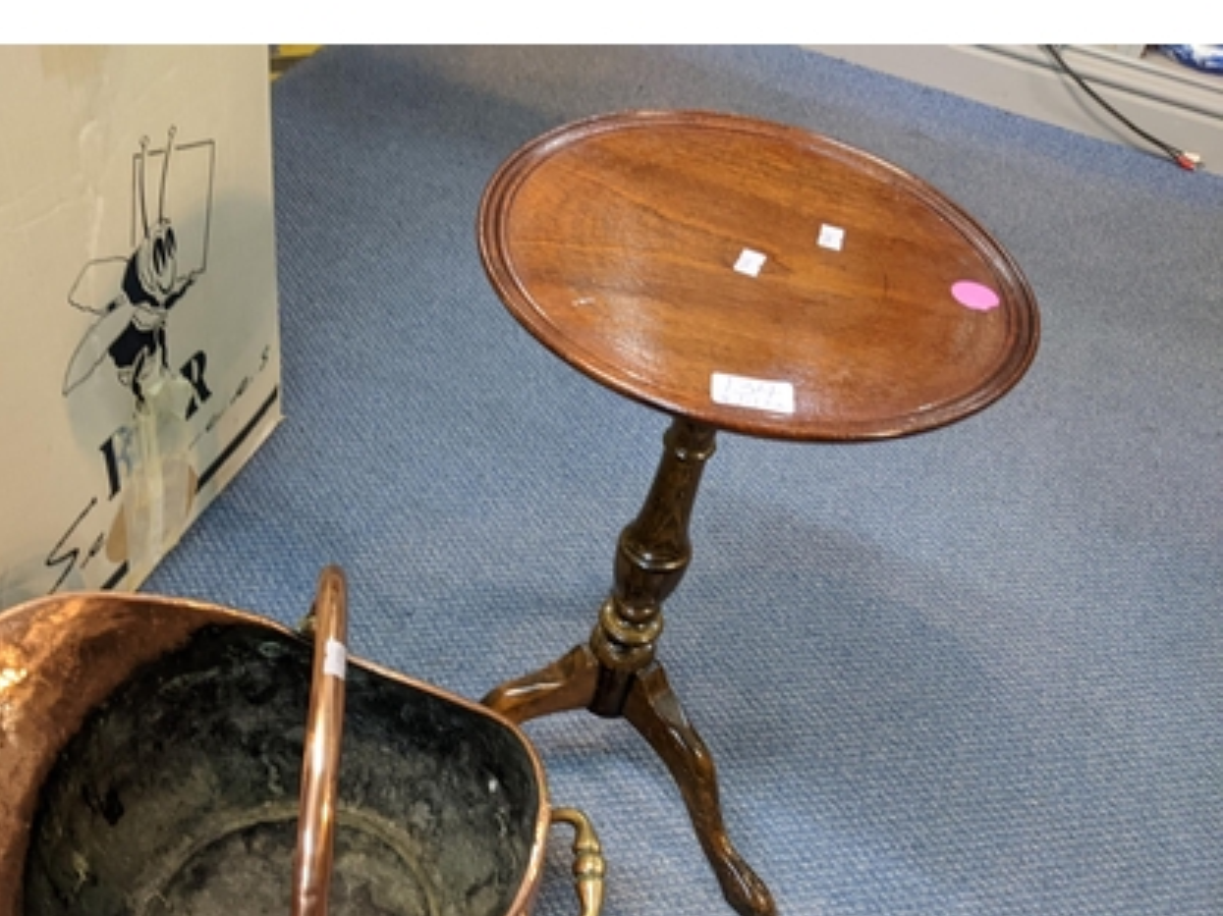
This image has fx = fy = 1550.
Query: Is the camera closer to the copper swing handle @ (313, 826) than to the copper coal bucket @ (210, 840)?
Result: Yes.
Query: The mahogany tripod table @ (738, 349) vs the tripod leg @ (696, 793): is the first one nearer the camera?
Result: Yes.
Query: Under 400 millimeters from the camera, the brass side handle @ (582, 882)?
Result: No.
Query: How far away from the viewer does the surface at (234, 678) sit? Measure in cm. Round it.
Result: 103 centimeters.
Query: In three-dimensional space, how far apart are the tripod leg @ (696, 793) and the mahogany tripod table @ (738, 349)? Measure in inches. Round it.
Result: 15 inches.
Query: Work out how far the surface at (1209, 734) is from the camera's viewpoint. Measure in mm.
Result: 1273 millimeters.
